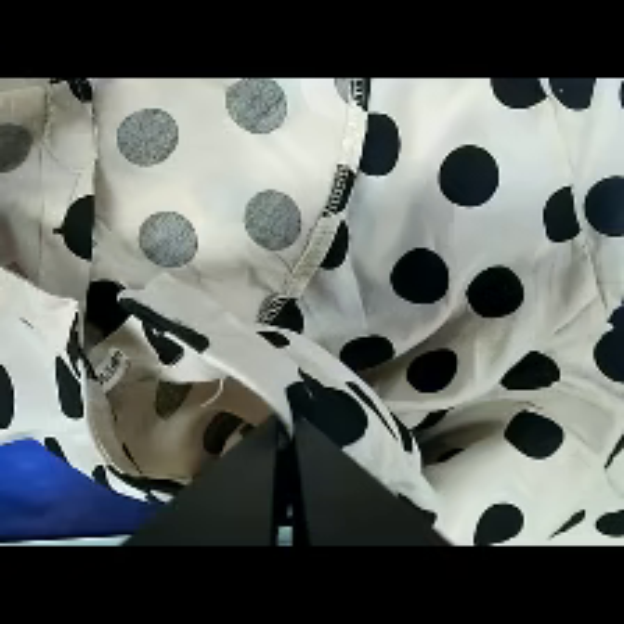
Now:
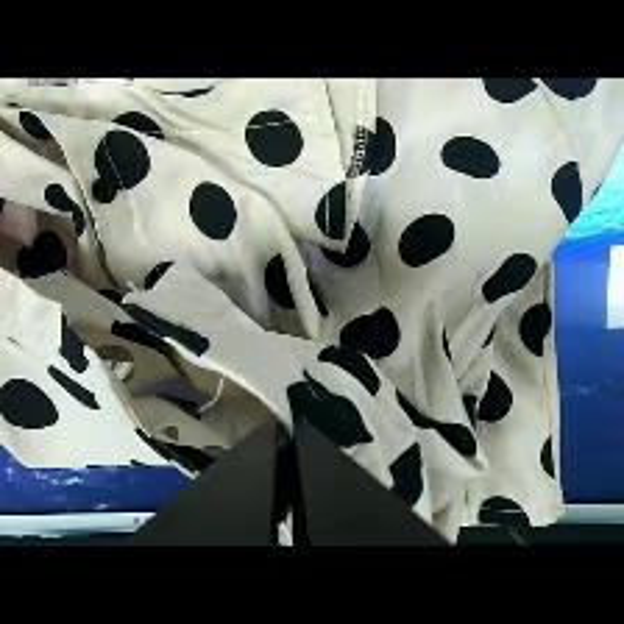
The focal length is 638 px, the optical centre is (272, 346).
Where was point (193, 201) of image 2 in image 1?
moved
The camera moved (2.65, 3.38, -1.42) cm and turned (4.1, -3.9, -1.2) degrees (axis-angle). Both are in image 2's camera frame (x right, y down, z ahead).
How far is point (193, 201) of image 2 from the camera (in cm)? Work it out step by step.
Same point in image 1: it moved, so can't triangulate
Depth ≈ 29.7 cm
